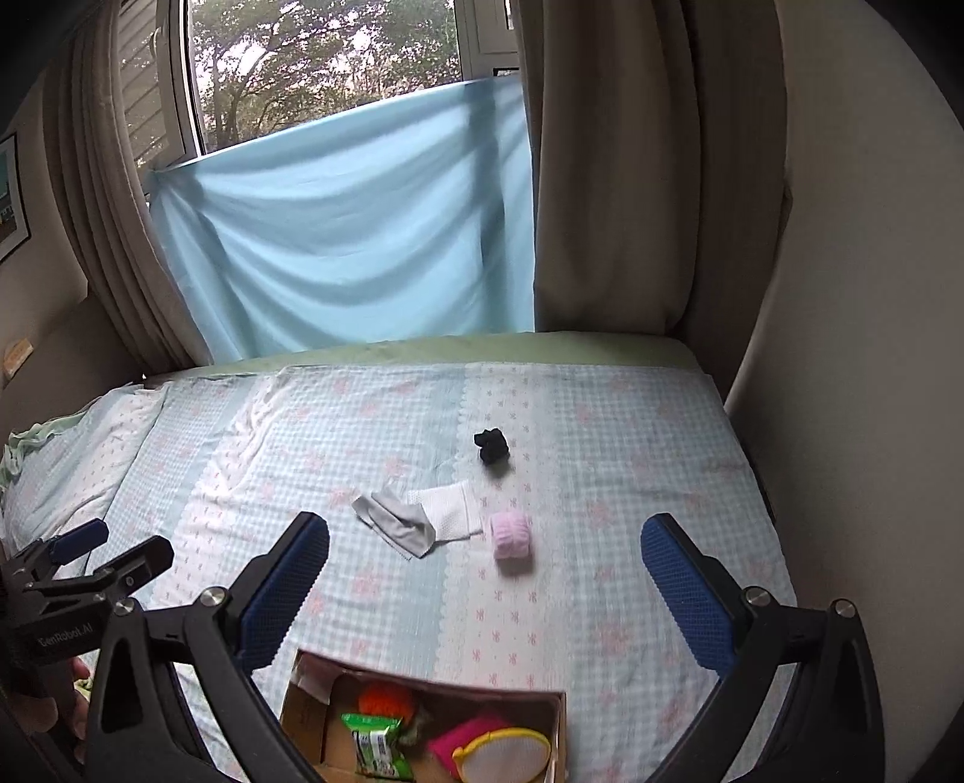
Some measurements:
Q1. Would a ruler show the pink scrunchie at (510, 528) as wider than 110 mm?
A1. nope

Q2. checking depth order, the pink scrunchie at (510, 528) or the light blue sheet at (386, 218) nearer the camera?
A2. the pink scrunchie

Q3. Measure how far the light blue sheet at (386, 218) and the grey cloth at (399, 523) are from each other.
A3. around 781 mm

